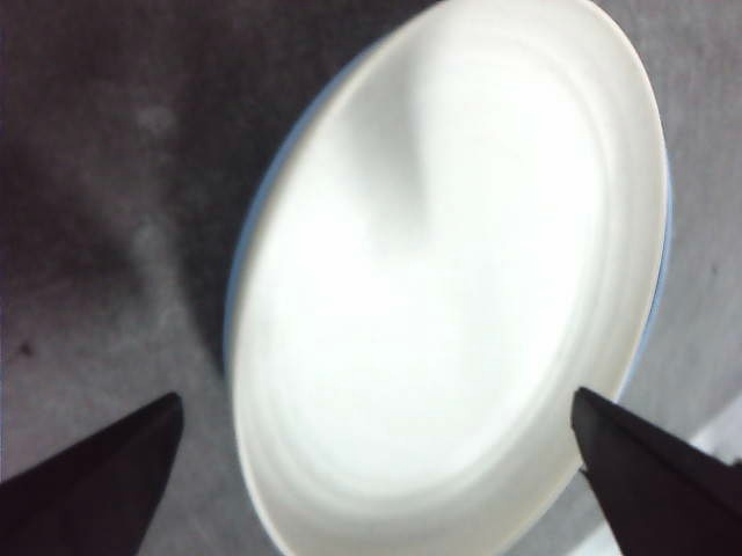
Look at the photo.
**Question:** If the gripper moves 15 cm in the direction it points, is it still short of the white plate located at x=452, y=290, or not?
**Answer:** no

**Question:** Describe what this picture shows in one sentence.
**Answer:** A white plate or shallow dish with a bluish outer edge sits on a mottled gray and dark surface, with two dark gripper fingers visible at the lower left and lower right.

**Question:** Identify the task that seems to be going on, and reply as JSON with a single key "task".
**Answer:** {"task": "positioning the gripper over a plate or shallow dish, possibly to pick it up or place something on it"}

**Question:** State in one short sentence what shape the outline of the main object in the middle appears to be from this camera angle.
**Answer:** It appears as a tilted oval.

